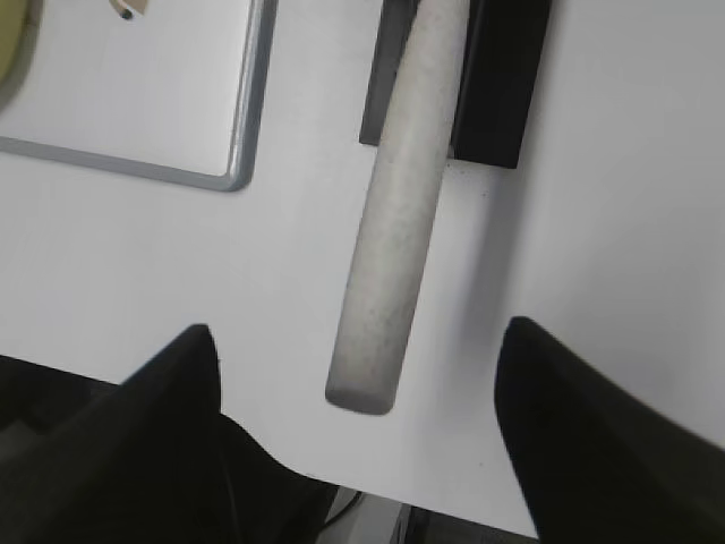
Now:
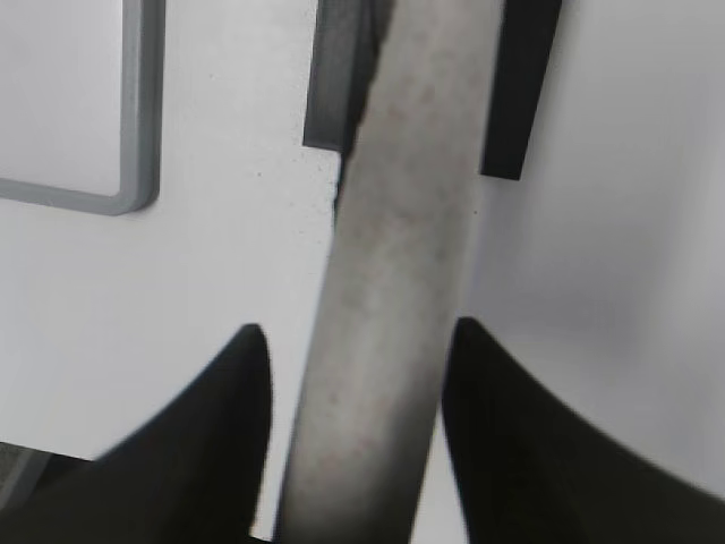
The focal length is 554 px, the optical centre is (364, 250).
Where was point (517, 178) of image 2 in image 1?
[514, 167]
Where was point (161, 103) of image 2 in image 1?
[260, 113]
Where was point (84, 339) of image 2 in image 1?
[182, 291]
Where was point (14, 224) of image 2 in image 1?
[143, 200]
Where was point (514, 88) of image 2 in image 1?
[511, 102]
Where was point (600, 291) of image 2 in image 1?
[581, 258]
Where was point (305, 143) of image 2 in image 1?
[360, 141]
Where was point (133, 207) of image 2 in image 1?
[232, 187]
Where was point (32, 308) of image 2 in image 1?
[146, 266]
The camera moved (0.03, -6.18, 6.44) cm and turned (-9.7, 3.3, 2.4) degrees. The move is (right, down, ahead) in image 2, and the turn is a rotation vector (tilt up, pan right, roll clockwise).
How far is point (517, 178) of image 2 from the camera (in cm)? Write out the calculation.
Match in image 1: (514, 167)
Lens distortion: small
Corrected for the turn = (514, 167) rotated by (9.7, -3.3, -2.4) degrees = (480, 64)
Disparity in y = 64 - 178 = -114 px
Pixels from centre = 64 - 250 = -186 px
Depth = (focal length · move down - pixels from centre · move ahead) / disparity = (554 · (-6.18) - (-186) · 6.44) / (-114) = (-3423.72 - (-1197.84)) / (-114) = -2225.88 / (-114) = 19.5 cm
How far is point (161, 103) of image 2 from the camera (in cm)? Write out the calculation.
Match in image 1: (260, 113)
Lens distortion: small
Corrected for the turn = (260, 113) rotated by (9.7, -3.3, -2.4) degrees = (211, 11)
Disparity in y = 11 - 103 = -92 px
Pixels from centre = 11 - 250 = -239 px
Depth = (focal length · move down - pixels from centre · move ahead) / disparity = (554 · (-6.18) - (-239) · 6.44) / (-92) = (-3423.72 - (-1539.16)) / (-92) = -1884.56 / (-92) = 20.5 cm
